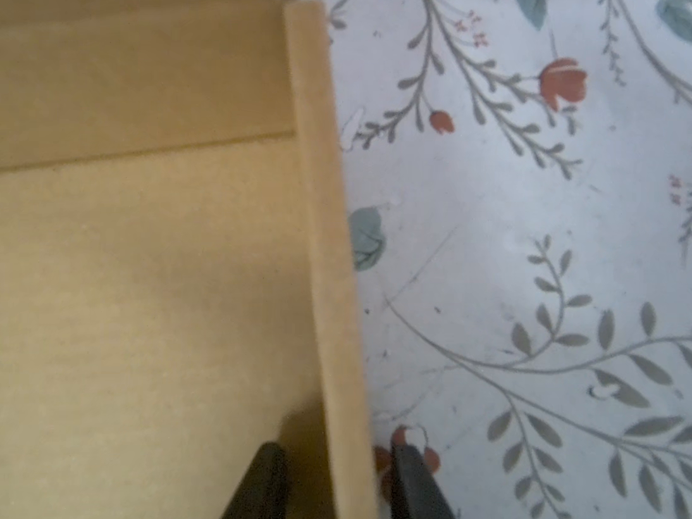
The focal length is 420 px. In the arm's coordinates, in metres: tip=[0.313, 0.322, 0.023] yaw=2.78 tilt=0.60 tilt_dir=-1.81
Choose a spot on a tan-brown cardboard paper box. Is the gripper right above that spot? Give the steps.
Tan-brown cardboard paper box: pixel (49, 267)
Where the gripper would land: (341, 467)
Offset right in the image ≈ -0.072 m
Offset up in the image ≈ 0.042 m
Image right, in the arm's axes = (cos(yaw), sin(yaw)) = (cos(2.78), sin(2.78)) = (-0.935, 0.354)
Image up, in the arm's axes = (-sin(yaw), cos(yaw)) = (-0.354, -0.935)
Move = offset right × image right + offset up × image up = -0.072 × (-0.935, 0.354) + 0.042 × (-0.354, -0.935) = (0.052, -0.065) m
Target = tip + move = (0.313, 0.322) + (0.052, -0.065) = (0.365, 0.257) m
Length of the move = √(0.052² + (-0.065)²) = 0.083 m
Lined up (within 0.02 m)? 0.083 ≥ 0.02, so no
